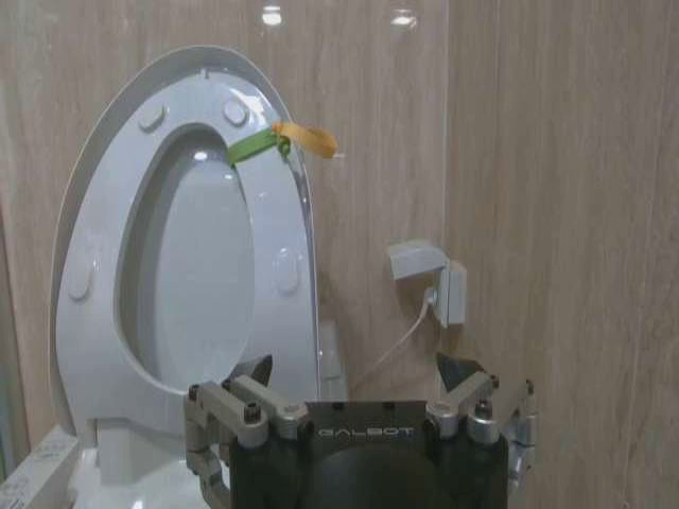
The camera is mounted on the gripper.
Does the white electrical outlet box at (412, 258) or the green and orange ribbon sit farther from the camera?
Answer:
It's the white electrical outlet box.
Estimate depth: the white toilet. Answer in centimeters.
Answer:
That's 56.4cm.
